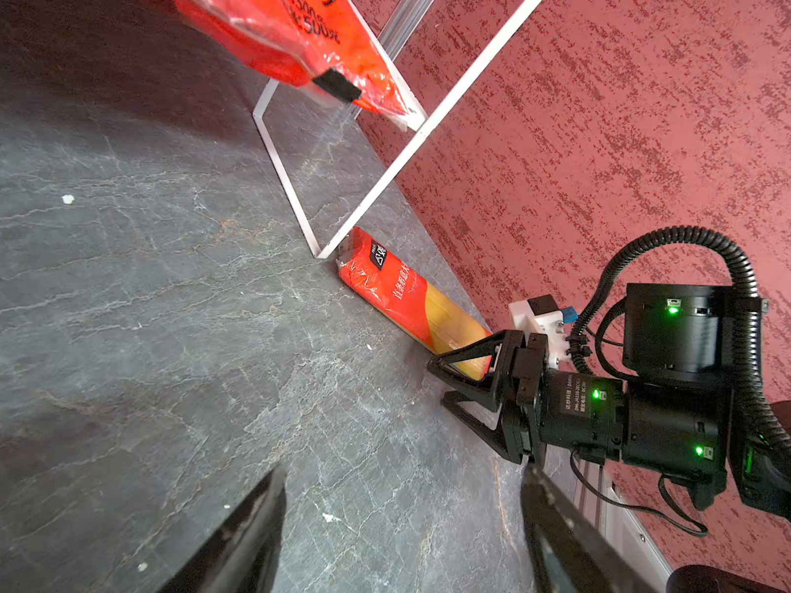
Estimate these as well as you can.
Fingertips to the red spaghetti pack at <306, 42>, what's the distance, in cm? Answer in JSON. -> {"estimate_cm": 13.4}
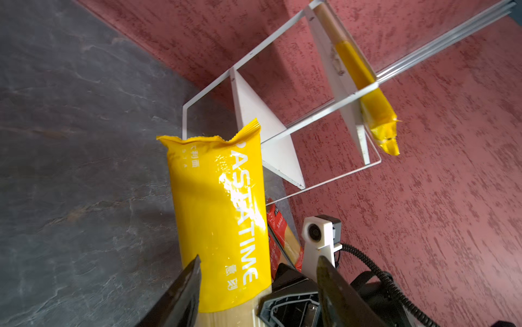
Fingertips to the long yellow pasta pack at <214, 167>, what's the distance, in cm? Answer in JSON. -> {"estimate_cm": 8.4}
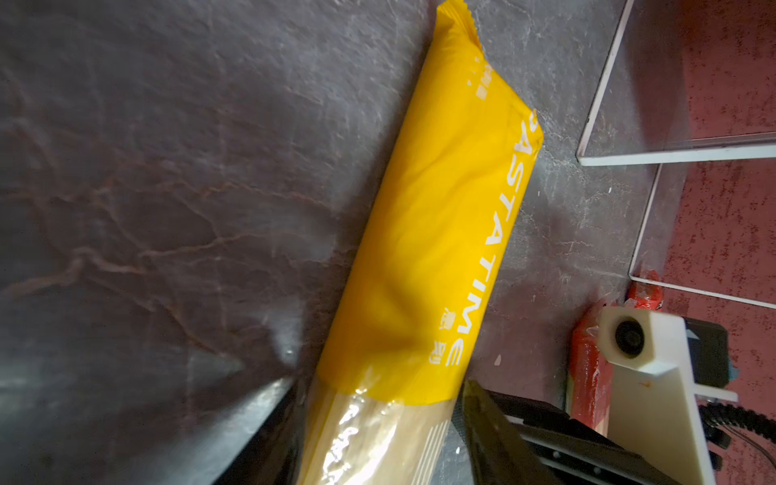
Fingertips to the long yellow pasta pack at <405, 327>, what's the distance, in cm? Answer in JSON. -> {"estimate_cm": 2.4}
